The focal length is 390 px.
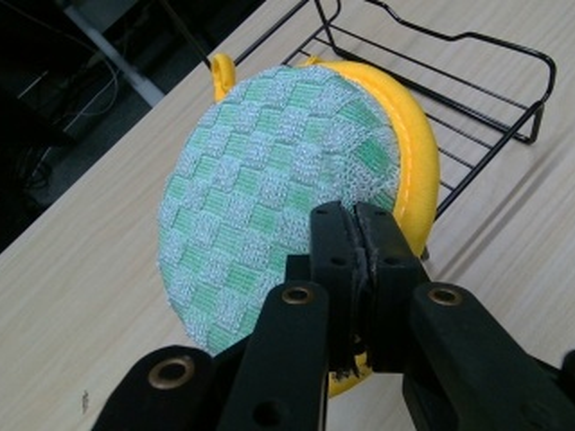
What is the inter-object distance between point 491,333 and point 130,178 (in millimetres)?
395

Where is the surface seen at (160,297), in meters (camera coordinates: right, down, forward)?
(-0.101, 0.065, 0.319)

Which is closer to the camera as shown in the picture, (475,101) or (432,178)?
(432,178)

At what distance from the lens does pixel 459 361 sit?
5.4cm

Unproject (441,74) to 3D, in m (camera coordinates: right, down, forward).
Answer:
(0.123, -0.113, 0.304)

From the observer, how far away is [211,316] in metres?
0.130

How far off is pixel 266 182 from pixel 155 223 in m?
0.253

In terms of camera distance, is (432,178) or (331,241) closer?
(331,241)

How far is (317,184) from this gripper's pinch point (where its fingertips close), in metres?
0.020

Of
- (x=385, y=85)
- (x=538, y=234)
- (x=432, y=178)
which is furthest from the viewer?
(x=538, y=234)

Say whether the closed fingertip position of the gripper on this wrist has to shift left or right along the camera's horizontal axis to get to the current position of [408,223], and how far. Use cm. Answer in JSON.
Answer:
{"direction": "right", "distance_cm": 1.9}

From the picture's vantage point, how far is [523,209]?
0.233m

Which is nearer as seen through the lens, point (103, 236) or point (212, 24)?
point (103, 236)

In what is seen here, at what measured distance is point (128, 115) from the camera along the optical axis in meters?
1.649

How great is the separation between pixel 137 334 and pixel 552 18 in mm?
405

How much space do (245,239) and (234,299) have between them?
19 mm

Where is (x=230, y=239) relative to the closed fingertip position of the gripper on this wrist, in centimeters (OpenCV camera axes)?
(-3.7, 0.1, 2.2)

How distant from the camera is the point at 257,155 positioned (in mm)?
140

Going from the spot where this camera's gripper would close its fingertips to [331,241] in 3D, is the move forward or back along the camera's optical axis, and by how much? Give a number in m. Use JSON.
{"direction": "back", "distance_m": 0.025}

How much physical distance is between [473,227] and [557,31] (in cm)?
17.4

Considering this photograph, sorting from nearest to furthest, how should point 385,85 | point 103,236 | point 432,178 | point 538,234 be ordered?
point 432,178 → point 385,85 → point 538,234 → point 103,236

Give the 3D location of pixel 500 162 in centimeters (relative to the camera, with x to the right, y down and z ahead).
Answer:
(14.3, -3.6, 25.2)

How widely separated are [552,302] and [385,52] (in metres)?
0.242

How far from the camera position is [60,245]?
0.399m

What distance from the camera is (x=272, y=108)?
0.146 m

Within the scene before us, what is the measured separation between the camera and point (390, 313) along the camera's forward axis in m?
0.078

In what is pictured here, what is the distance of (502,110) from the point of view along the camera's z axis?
26.9 cm
